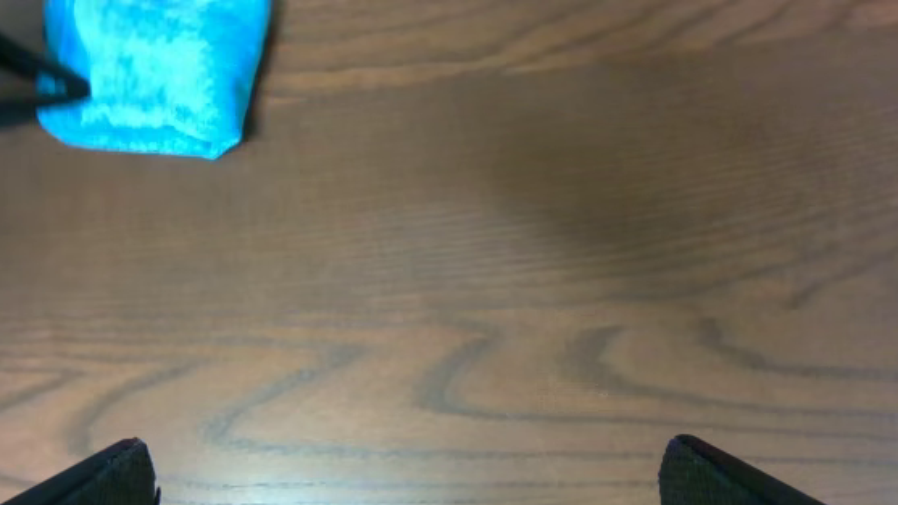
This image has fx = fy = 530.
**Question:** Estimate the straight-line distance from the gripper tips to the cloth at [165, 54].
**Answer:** About 35.0 cm.

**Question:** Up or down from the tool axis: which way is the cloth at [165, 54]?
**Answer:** Up.

